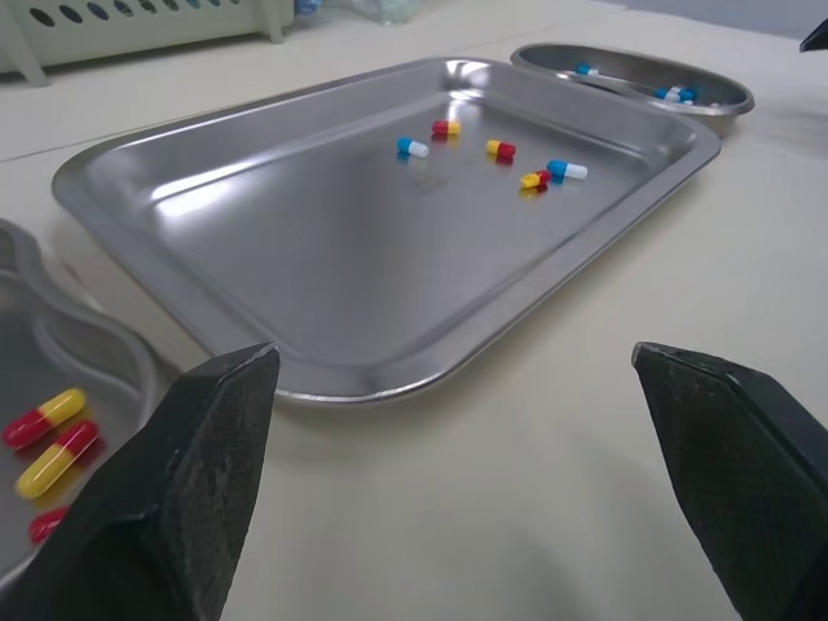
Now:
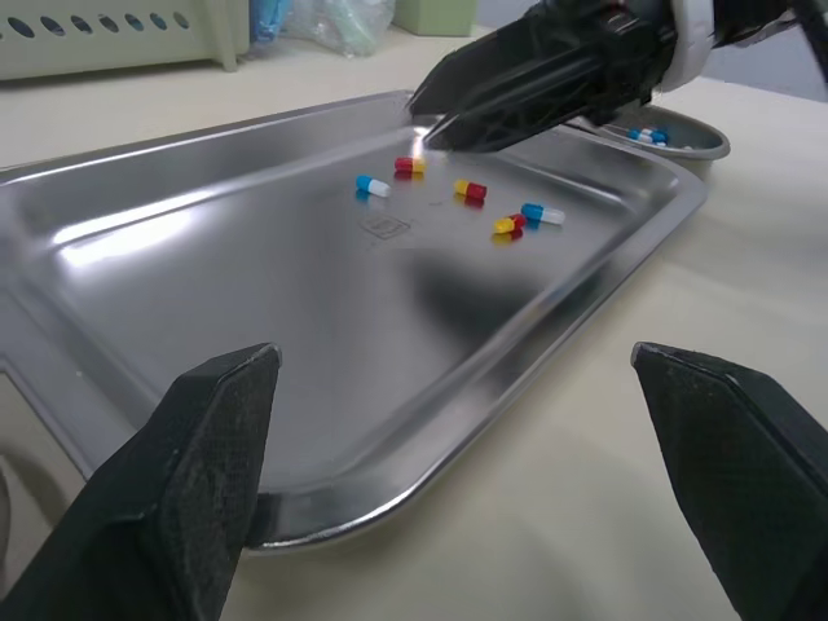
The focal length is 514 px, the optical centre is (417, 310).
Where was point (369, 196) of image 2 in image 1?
[409, 156]
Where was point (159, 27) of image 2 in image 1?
[211, 3]
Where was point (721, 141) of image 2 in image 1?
[745, 97]
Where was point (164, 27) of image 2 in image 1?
[217, 3]
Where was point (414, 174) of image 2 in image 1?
[450, 135]
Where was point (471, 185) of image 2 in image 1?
[502, 145]
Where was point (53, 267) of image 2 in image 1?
[153, 218]
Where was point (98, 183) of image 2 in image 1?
[182, 148]
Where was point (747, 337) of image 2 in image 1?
[742, 273]
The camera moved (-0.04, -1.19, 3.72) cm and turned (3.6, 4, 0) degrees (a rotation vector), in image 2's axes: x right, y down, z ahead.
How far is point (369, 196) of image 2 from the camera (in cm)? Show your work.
Match in image 1: (409, 156)
Lens distortion: small
Without the rotation = (409, 156) rotated by (-3.6, -4, 0) degrees = (373, 190)
Parallax in y = 190 − 196 = -6 px, too small to triangulate
Depth ≈ 27.5 cm
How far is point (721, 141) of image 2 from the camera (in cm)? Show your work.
Match in image 1: (745, 97)
Lens distortion: small
Without the rotation = (745, 97) rotated by (-3.6, -4, 0) degrees = (690, 142)
Parallax in x = 690 − 721 = -31 px
Pixels from centre = 690 − 417 = 273 px
Depth = (focal length × move right − pixels from centre × move ahead) ÷ parallax = (514 × (-0.04) − 273 × 3.72) ÷ (-31) = (-20.56 − 1015.56) ÷ (-31) = -1036.12 ÷ (-31) = 33.4 cm
